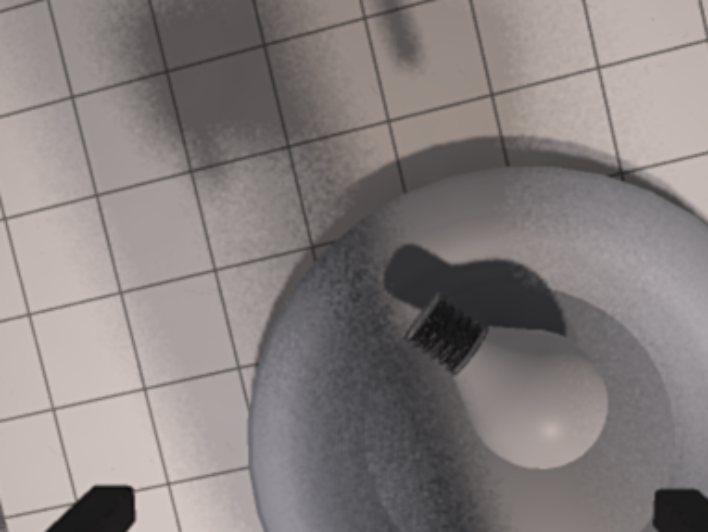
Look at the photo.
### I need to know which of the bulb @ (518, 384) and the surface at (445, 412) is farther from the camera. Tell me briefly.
Farther: the surface at (445, 412)

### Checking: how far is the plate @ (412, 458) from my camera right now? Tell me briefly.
Somewhere near 28.4 centimeters.

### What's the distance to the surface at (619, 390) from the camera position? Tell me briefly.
Close to 27.3 centimeters.

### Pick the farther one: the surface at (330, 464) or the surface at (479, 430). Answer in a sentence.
The surface at (330, 464) is further.

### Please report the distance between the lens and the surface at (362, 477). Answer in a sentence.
It's roughly 28.6 centimeters from the lens.

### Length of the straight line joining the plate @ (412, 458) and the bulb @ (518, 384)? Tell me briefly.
Estimated: 8.5 centimeters.

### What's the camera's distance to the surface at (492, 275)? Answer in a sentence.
It's about 27.6 centimeters away.

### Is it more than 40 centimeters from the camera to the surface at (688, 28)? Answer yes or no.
No

